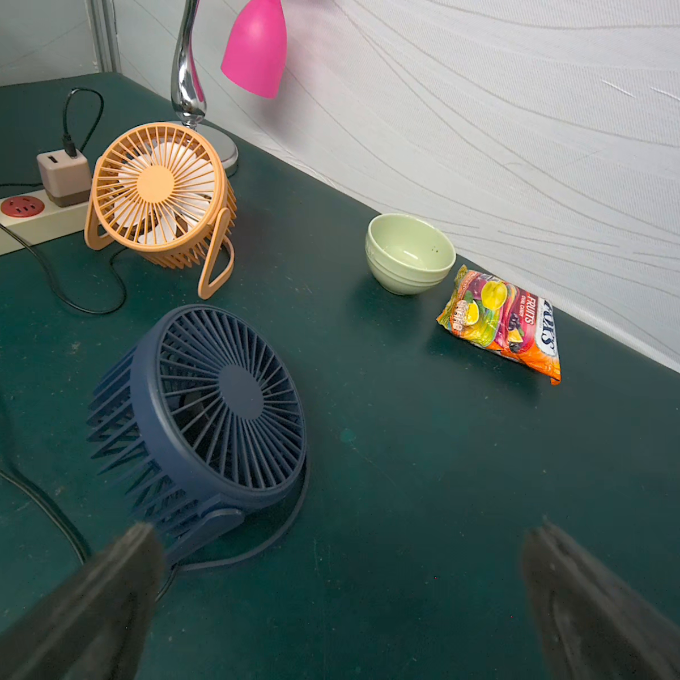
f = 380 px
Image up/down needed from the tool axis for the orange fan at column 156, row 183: up
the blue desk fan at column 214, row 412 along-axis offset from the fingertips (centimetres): 11.8
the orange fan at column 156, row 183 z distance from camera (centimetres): 38.2
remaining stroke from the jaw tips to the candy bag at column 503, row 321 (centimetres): 36.0
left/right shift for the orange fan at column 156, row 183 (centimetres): 18.4 to the left
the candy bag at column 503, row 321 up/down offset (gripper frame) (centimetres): 10.6 down
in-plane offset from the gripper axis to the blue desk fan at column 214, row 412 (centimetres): 7.5 to the left, 5.0 down
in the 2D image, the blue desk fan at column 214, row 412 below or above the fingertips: above
